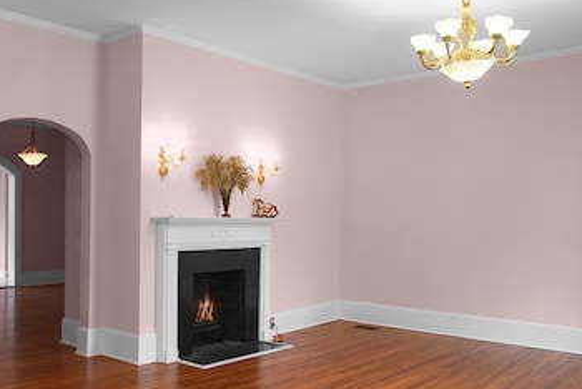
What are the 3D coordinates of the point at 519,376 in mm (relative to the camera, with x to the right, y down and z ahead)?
(1936, 1578, 5479)

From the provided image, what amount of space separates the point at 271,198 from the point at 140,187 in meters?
1.97

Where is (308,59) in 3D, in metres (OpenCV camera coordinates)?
(0.16, -1.50, 6.88)

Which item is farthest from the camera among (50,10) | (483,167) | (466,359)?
(483,167)

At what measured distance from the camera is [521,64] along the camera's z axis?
697cm

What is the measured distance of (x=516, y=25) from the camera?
5955 mm

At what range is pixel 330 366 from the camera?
18.1ft

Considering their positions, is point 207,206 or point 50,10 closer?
point 50,10

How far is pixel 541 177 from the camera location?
682 cm

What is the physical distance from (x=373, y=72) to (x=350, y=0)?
2578mm

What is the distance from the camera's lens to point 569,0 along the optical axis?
17.3 ft

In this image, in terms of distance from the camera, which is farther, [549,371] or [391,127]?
[391,127]

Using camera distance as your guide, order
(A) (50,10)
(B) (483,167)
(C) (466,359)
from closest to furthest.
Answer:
(A) (50,10) < (C) (466,359) < (B) (483,167)

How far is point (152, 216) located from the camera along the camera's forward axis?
18.1 feet

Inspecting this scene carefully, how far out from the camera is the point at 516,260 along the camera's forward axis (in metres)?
6.93

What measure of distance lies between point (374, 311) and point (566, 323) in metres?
2.12

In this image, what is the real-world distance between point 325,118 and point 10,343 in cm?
466

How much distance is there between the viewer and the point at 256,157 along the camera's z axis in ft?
22.3

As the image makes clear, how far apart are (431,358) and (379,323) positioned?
1.76 meters

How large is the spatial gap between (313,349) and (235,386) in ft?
5.33

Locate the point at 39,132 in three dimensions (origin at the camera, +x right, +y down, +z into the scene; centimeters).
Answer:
(-477, -120, 1092)

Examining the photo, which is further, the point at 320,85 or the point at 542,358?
the point at 320,85

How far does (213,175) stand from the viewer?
20.0ft
